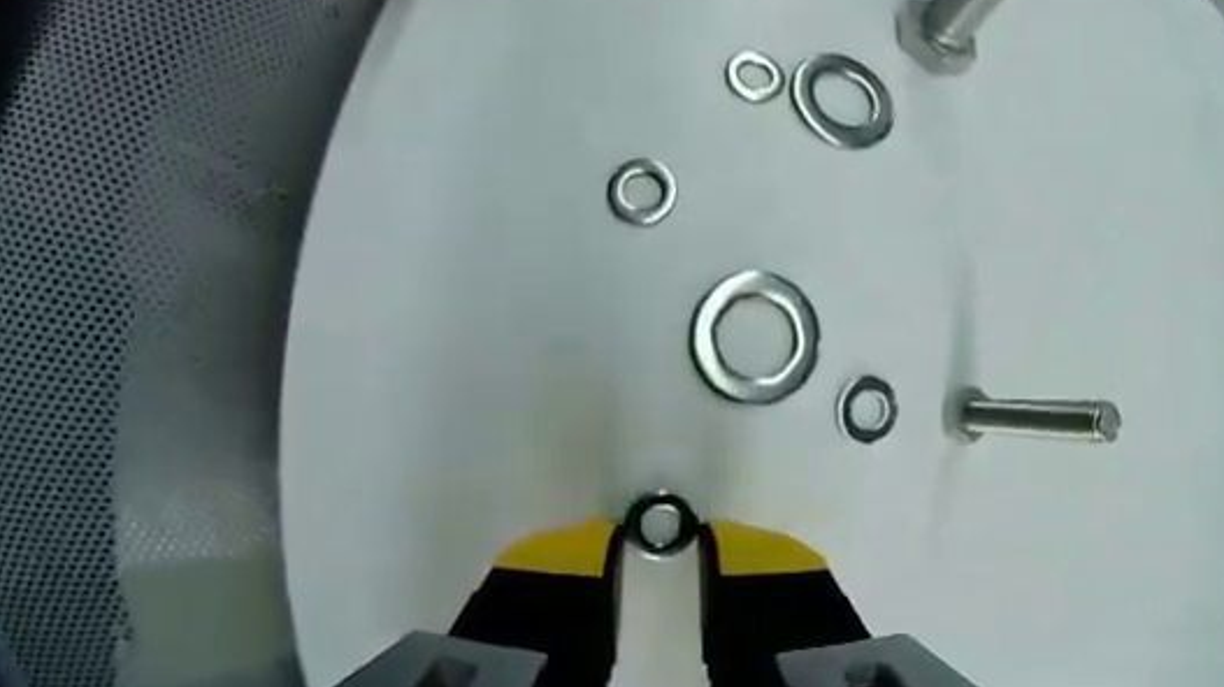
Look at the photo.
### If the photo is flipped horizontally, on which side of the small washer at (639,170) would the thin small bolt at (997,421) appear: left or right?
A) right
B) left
B

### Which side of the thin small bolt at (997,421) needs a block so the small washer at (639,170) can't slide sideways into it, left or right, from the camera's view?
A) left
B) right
A

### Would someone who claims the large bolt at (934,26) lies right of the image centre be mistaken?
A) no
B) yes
A

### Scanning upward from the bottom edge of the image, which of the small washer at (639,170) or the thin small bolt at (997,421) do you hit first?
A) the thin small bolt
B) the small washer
A

